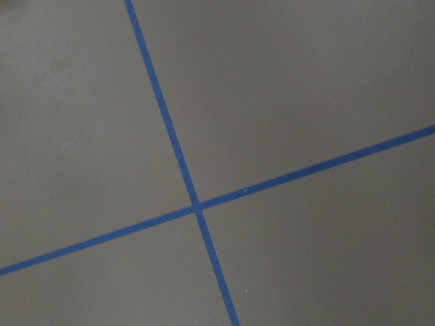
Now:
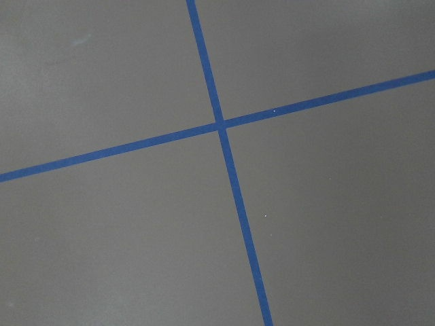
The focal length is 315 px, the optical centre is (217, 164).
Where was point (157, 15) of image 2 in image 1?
[131, 113]
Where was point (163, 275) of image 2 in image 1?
out of view
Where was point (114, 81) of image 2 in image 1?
[99, 175]
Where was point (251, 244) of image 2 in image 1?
[236, 320]
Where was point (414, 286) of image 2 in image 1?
out of view
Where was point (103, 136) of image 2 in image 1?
[93, 225]
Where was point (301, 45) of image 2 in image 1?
[264, 126]
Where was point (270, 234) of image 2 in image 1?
[254, 310]
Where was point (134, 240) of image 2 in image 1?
[129, 320]
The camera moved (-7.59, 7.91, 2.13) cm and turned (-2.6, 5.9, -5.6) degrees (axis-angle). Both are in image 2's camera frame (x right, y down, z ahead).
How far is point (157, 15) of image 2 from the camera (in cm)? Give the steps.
Match in image 1: (131, 113)
Lens distortion: small
With the camera's turn undone = (131, 113) rotated by (2.6, -5.9, 5.6) degrees = (101, 86)
Parallax in y = 86 - 15 = 71 px
Pixels from centre = 86 - 164 = -78 px
Depth = (focal length * move down - pixels from centre * move ahead) / parallax = (315 * 7.91 - (-78) * 2.13) / 71 = (2491.65 - (-166.14)) / 71 = 2657.79 / 71 = 37.4 cm
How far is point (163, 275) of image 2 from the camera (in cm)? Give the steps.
Match in image 1: out of view, so can't triangulate
Estimated depth ≈ 38.5 cm
